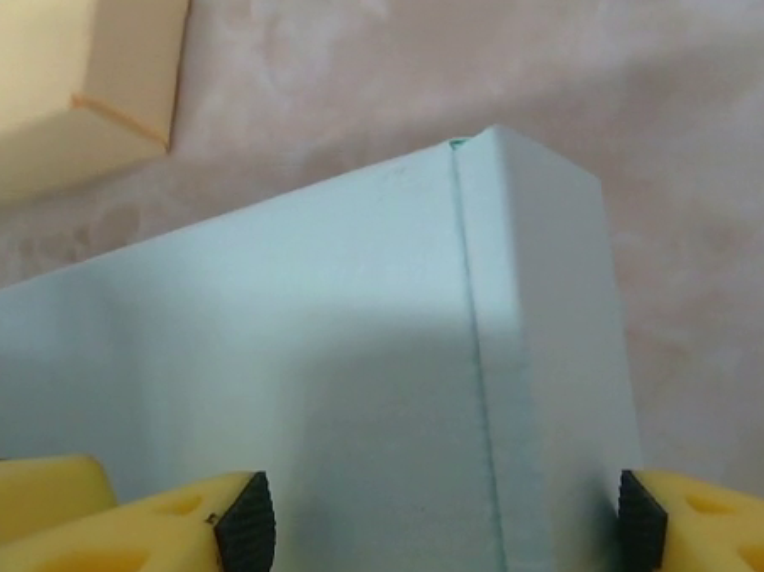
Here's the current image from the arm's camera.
Query: left/right distance from the fingertips to the pale green paper box at pixel (321, 330)
Measure in centimeters. Answer in JSON. Use signs: + is left.
Result: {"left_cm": 1.8}
Query: What's the depth of the pale green paper box at pixel (321, 330) in this frame? Measure in centimeters. Answer in JSON.
Result: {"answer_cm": 9.6}
